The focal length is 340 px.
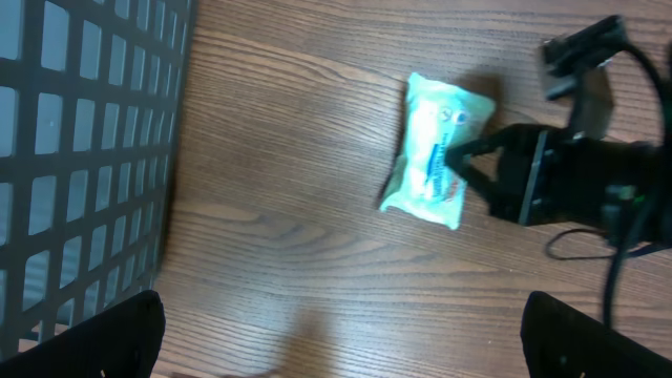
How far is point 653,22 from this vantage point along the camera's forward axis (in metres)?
0.321

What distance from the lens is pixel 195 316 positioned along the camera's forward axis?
365mm

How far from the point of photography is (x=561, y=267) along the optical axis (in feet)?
1.173

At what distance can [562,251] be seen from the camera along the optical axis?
0.355m

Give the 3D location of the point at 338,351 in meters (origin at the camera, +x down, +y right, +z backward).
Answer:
(0.176, 0.001, -0.371)

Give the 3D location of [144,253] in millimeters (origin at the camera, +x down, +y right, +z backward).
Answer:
(53, -161, -281)

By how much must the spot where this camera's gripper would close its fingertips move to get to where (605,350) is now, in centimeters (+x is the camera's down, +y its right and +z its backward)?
(-0.4, 5.1, 3.2)

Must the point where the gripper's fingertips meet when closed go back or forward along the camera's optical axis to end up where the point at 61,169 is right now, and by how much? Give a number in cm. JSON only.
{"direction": "forward", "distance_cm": 6.6}

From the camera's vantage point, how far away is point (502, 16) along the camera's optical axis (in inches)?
12.56

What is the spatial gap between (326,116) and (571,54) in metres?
0.199

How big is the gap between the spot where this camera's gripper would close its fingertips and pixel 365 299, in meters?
0.281

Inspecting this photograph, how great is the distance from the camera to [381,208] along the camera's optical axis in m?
0.345

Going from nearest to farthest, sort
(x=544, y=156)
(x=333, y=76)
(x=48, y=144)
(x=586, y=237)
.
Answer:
(x=48, y=144) → (x=544, y=156) → (x=333, y=76) → (x=586, y=237)

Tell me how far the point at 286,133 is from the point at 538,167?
8.59 inches

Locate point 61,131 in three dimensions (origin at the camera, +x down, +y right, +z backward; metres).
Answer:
(-0.027, -0.128, -0.156)

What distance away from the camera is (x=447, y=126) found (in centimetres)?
30.5

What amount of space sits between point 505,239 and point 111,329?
1.173 ft

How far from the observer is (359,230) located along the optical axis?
1.148 feet

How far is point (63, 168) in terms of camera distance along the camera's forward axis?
162mm

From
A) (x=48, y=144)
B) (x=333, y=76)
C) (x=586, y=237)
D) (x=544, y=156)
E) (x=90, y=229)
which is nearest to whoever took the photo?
(x=48, y=144)

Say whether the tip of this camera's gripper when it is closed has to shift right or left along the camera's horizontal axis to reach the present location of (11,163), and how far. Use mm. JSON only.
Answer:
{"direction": "left", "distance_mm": 127}

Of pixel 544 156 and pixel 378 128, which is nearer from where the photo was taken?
pixel 544 156

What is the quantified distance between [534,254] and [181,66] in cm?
38.9

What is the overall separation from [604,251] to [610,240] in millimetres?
194

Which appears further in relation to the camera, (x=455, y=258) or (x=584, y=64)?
(x=455, y=258)

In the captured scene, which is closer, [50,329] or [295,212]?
[50,329]

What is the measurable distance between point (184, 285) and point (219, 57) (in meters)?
0.236
